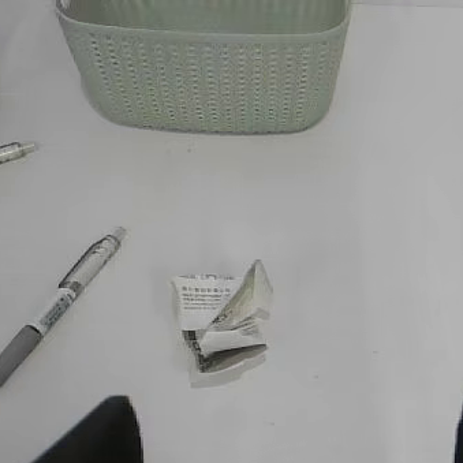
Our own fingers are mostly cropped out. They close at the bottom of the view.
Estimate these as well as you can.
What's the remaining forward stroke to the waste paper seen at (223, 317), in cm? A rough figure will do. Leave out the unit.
26
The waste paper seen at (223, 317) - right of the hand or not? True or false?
false
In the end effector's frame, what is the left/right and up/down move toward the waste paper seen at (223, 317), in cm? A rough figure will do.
left by 4, then down by 10
